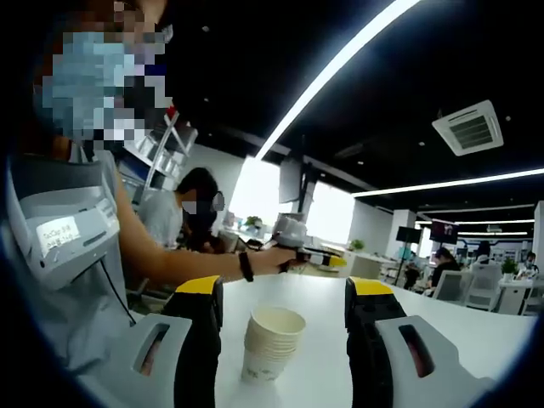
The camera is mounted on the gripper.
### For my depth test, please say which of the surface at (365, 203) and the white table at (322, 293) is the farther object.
The surface at (365, 203)

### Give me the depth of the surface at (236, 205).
Around 5.04 m

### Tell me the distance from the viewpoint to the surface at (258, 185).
Around 5.26 m

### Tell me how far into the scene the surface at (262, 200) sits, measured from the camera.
Around 5.22 m

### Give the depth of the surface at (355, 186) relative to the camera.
Around 5.80 m

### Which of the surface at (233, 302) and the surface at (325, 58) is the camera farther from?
The surface at (325, 58)

